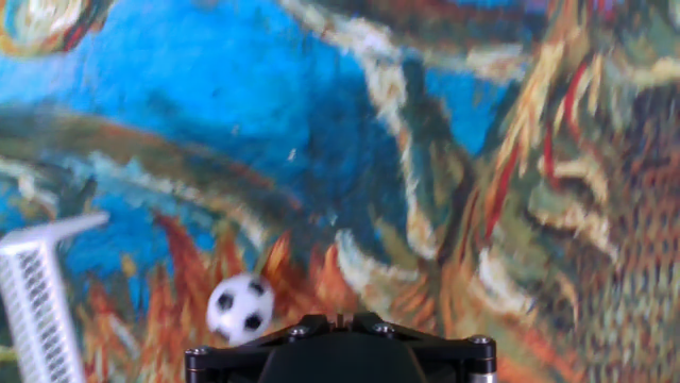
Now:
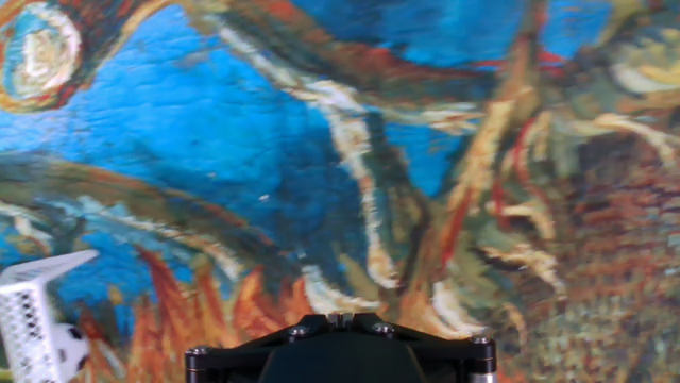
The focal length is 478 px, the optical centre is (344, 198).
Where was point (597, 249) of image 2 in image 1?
[655, 213]
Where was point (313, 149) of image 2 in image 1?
[346, 100]
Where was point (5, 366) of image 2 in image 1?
[8, 344]
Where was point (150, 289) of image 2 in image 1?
[166, 259]
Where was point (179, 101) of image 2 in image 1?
[198, 47]
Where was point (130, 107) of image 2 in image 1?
[144, 55]
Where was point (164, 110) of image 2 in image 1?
[182, 57]
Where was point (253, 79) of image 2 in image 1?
[279, 18]
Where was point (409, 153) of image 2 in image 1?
[452, 105]
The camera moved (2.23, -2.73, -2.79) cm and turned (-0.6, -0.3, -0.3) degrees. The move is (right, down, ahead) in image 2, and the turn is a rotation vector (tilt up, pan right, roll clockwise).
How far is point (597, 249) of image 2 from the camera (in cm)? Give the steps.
In image 1: (655, 213)
Lens distortion: small
Without the rotation = (655, 213) rotated by (0.6, 0.3, 0.3) degrees = (658, 210)
Disparity in x = 658 − 597 = 61 px
Pixels from centre = 658 − 344 = 314 px
Depth = (focal length × move right − pixels from centre × move ahead) / disparity = (478 × 2.23 − 314 × (-2.79)) / 61 = (1065.94 − (-876.06)) / 61 = 1942 / 61 = 31.8 cm
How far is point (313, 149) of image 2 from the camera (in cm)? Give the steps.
In image 1: (346, 100)
Lens distortion: small
Without the rotation = (346, 100) rotated by (0.6, 0.3, 0.3) degrees = (349, 95)
Disparity in y = 95 − 149 = -54 px
Pixels from centre = 95 − 198 = -103 px
Depth = (focal length × move down − pixels from centre × move ahead) / disparity = (478 × (-2.73) − (-103) × (-2.79)) / (-54) = (-1304.94 − 287.37) / (-54) = -1592.31 / (-54) = 29.5 cm
